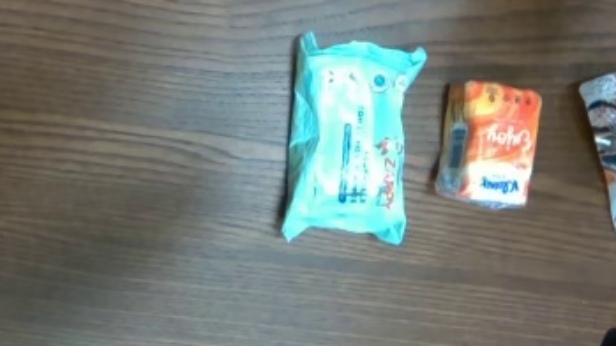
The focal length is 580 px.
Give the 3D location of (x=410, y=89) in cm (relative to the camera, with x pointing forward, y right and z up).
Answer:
(39.3, 6.7, 5.6)

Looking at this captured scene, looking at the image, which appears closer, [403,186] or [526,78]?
[403,186]

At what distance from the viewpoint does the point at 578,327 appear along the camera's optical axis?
438 mm

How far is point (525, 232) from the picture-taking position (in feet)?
1.383

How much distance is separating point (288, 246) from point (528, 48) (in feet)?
0.695

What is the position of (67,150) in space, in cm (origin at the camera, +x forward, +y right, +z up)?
(34.3, -15.0, 1.4)

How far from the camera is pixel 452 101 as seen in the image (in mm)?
387

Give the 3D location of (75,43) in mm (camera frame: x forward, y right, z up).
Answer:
(339, -144, 81)

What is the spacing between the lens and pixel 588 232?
17.05 inches

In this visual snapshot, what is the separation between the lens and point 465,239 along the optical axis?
0.411 m

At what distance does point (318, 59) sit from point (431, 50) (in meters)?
0.086

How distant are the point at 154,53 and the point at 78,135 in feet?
0.229

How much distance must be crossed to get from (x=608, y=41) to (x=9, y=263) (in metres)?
0.429

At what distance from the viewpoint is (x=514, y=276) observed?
42.2cm

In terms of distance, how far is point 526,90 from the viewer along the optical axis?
385 millimetres

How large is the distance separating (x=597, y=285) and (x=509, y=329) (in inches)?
2.86

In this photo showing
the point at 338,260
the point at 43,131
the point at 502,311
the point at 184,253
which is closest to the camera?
the point at 43,131

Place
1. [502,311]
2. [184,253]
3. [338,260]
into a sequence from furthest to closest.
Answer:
[502,311] → [338,260] → [184,253]

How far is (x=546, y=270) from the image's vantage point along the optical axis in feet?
1.404

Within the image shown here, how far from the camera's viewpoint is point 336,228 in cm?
38.9

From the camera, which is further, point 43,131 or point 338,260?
point 338,260

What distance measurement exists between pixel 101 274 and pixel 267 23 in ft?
0.632

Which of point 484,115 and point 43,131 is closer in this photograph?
point 43,131
